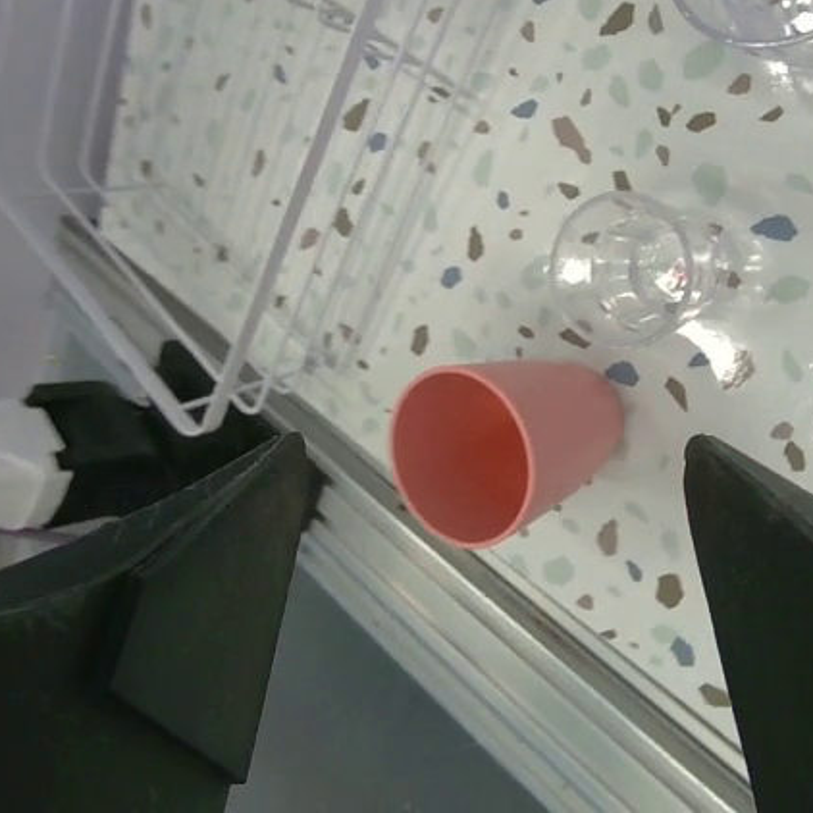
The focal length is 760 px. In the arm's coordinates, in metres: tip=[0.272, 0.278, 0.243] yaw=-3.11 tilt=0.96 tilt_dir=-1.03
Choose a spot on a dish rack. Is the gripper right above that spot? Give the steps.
Dish rack: at (264, 187)
Where the gripper would land: (797, 369)
Gap right in the picture ≈ -0.363 m
Gap up in the picture ≈ 0.111 m
Picture right, in the arm's axes = (cos(yaw), sin(yaw)) = (cos(-3.11), sin(-3.11)) = (-1.000, -0.032)
Picture up, in the arm's axes = (-sin(yaw), cos(yaw)) = (0.032, -1.000)
Move = gap right × picture right + gap up × picture up = -0.363 × (-1.000, -0.032) + 0.111 × (0.032, -1.000) = (0.367, -0.099) m
New position = tip + move = (0.272, 0.278) + (0.367, -0.099) = (0.639, 0.179) m
Length of the move = √(0.367² + (-0.099)²) = 0.380 m
Lined up (within 0.02 m)? 0.380 ≥ 0.02, so no
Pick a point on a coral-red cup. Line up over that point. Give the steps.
Coral-red cup: at (496, 442)
Where the gripper would land: (797, 369)
Gap right in the picture ≈ -0.136 m
Gap up in the picture ≈ -0.041 m
Picture right, in the arm's axes = (cos(yaw), sin(yaw)) = (cos(-3.11), sin(-3.11)) = (-1.000, -0.032)
Picture up, in the arm's axes = (-sin(yaw), cos(yaw)) = (0.032, -1.000)
Move = gap right × picture right + gap up × picture up = -0.136 × (-1.000, -0.032) + (-0.041) × (0.032, -1.000) = (0.135, 0.045) m
New position = tip + move = (0.272, 0.278) + (0.135, 0.045) = (0.407, 0.323) m
Length of the move = √(0.135² + 0.045²) = 0.142 m
Lined up already (within 0.02 m)? 0.142 ≥ 0.02, so no
